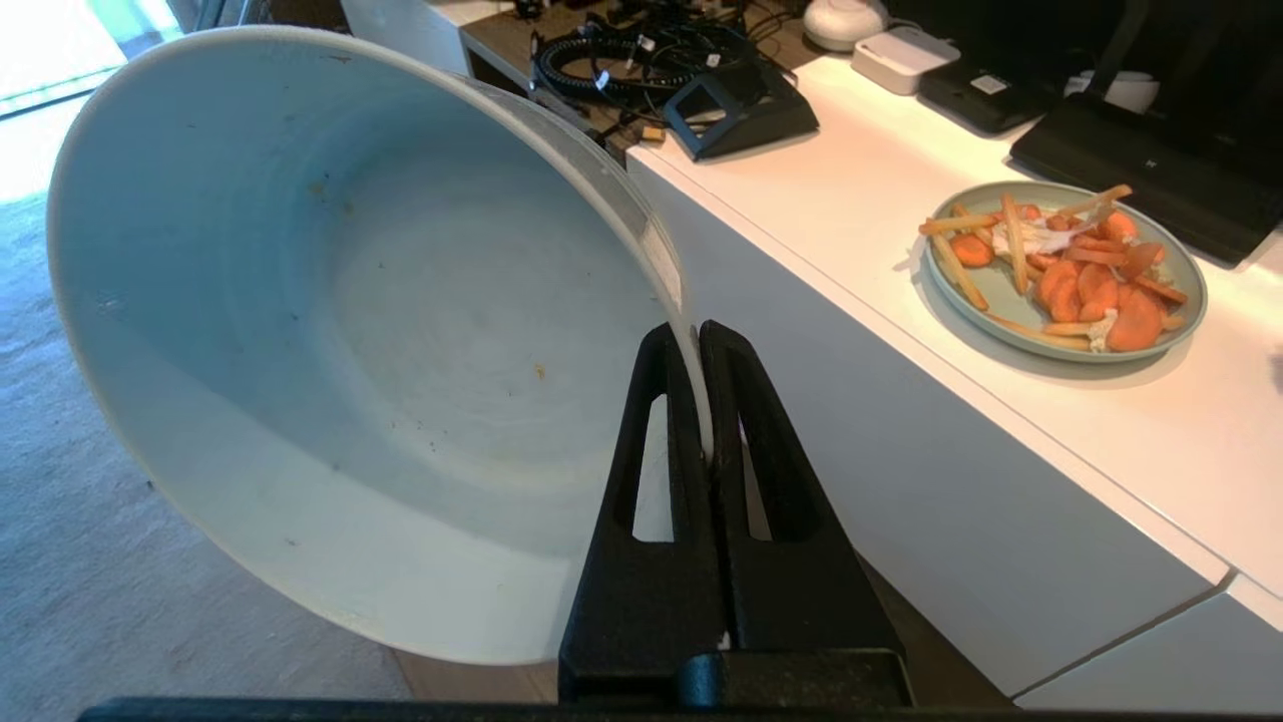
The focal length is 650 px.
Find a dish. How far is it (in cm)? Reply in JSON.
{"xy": [1089, 339], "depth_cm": 46.9}
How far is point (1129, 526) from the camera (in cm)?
39.3
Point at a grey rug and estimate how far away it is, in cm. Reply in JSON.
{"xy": [135, 613], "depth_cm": 79.4}
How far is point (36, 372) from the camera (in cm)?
105.4
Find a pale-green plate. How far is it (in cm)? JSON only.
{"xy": [1048, 194], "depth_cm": 56.0}
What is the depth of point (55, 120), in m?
1.584
